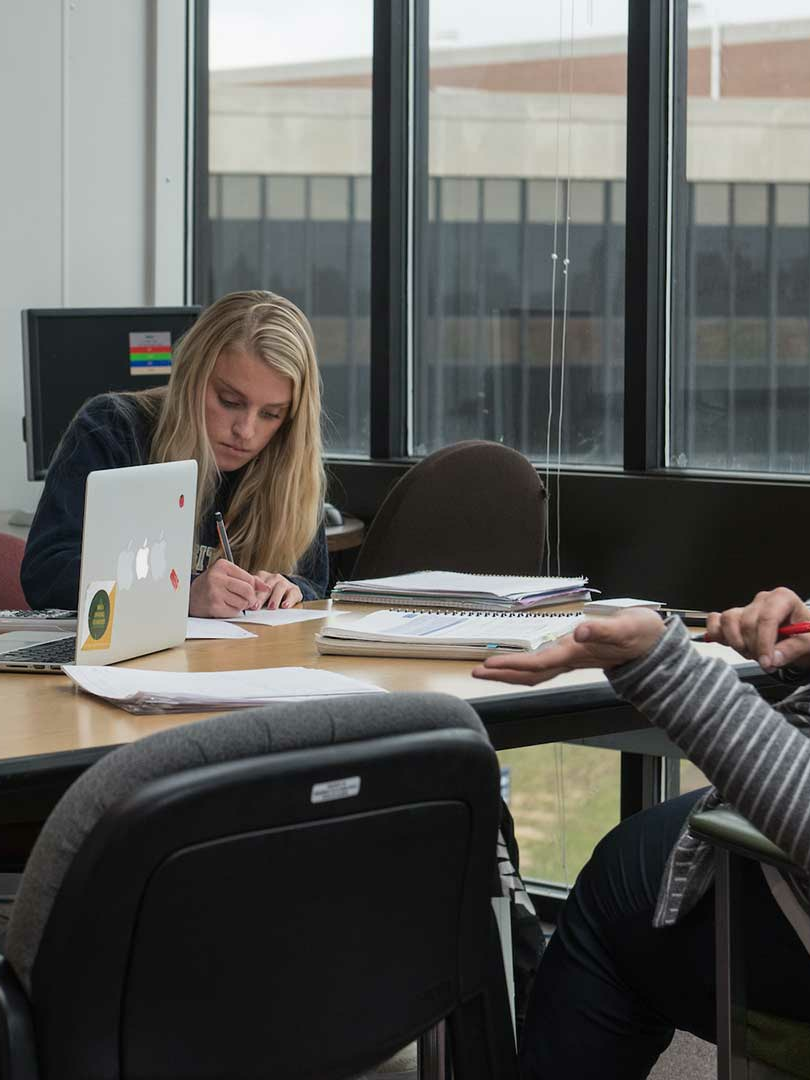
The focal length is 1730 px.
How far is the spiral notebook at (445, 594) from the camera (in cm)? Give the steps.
Edges: (338, 584), (589, 595)
Real size ≈ 37.5 cm
Size in pixels = √((589 − 338)² + (595 − 584)²) = 251 px
Depth = focal length × real size / size in pixels = 1730 × 37.5 / 251 = 258.5 cm
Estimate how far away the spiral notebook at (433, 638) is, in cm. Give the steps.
Edges: (322, 628), (564, 634)
Real size ≈ 30.7 cm
Size in pixels = √((564 − 322)² + (634 − 628)²) = 242 px
Depth = focal length × real size / size in pixels = 1730 × 30.7 / 242 = 219.5 cm
